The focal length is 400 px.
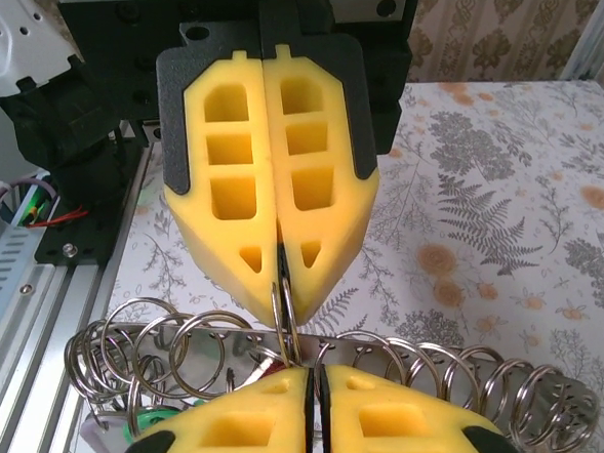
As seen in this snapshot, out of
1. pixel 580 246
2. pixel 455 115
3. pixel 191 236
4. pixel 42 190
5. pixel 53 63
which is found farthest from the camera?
pixel 455 115

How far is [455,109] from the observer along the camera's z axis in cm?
59.7

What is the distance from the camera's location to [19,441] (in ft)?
0.970

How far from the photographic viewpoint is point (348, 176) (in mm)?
95

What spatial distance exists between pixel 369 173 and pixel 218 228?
0.123 ft

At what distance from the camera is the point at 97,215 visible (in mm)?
432

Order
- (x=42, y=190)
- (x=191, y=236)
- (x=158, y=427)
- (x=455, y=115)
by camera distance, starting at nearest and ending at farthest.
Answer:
(x=158, y=427) → (x=191, y=236) → (x=42, y=190) → (x=455, y=115)

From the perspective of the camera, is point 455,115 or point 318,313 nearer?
point 318,313

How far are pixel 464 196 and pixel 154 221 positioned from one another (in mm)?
357

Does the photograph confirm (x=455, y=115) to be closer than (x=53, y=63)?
No

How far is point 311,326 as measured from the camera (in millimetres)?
358

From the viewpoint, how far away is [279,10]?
10.5 centimetres

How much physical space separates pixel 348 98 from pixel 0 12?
1.133 ft

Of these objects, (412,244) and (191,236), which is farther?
(412,244)

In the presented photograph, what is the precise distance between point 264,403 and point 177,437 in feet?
0.052

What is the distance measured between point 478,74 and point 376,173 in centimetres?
75.4

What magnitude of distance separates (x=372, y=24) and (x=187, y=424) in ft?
0.407

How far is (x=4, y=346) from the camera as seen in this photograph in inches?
13.54

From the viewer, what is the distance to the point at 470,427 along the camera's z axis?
0.199 ft

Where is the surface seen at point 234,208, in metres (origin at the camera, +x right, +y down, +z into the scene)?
(-0.017, -0.004, 0.101)

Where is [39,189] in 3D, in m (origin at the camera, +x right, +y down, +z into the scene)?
(-0.311, -0.044, 0.479)

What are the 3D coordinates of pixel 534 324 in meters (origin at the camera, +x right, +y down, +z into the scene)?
(0.214, 0.090, 0.359)

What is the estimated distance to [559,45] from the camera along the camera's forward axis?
2.290ft
